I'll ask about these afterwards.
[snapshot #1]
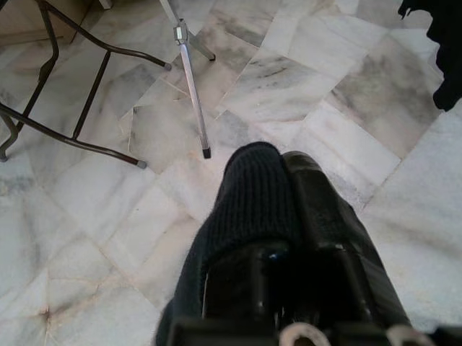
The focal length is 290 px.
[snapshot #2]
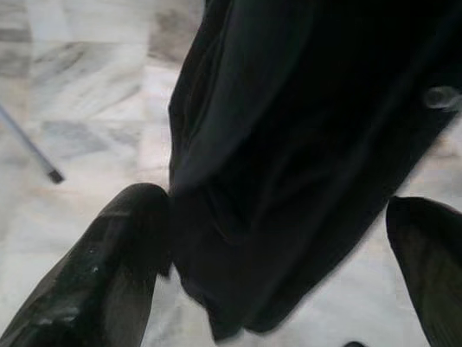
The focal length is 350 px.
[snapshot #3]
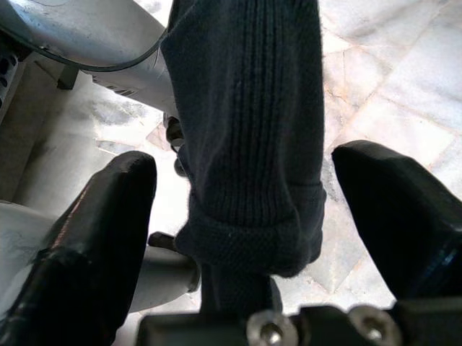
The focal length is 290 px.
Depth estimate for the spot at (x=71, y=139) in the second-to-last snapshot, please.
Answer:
~88.1 cm
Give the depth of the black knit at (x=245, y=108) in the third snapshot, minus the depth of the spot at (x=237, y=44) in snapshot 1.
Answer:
-104.7 cm
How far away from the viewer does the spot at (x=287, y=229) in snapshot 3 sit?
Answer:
~6.8 cm
